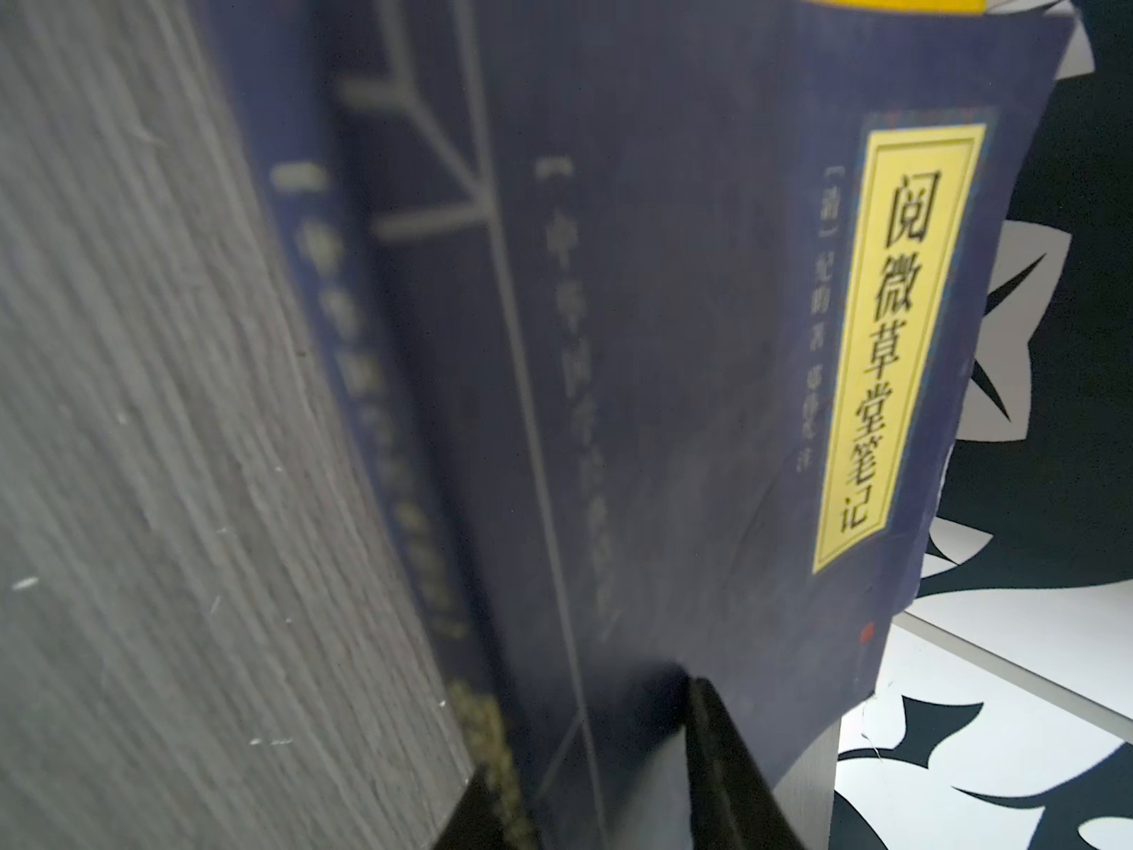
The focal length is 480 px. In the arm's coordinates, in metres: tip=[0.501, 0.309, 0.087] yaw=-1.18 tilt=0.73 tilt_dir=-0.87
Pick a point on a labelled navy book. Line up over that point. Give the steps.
Labelled navy book: pixel (716, 369)
Where the gripper would land: (625, 701)
Error right in the image ~ 0.014 m
Error up in the image ~ 0.061 m
Image right, in the arm's axes = (cos(yaw), sin(yaw)) = (cos(-1.18), sin(-1.18)) = (0.381, -0.925)
Image up, in the arm's axes = (-sin(yaw), cos(yaw)) = (0.925, 0.381)
Move = error right * image right + error up * image up = 0.014 * (0.381, -0.925) + 0.061 * (0.925, 0.381) = (0.062, 0.010) m
New position = tip + move = (0.501, 0.309) + (0.062, 0.010) = (0.563, 0.319) m
Length of the move = sqrt(0.062**2 + 0.010**2) = 0.063 m
Already lined up (within 0.02 m)? 0.063 >= 0.02, so no
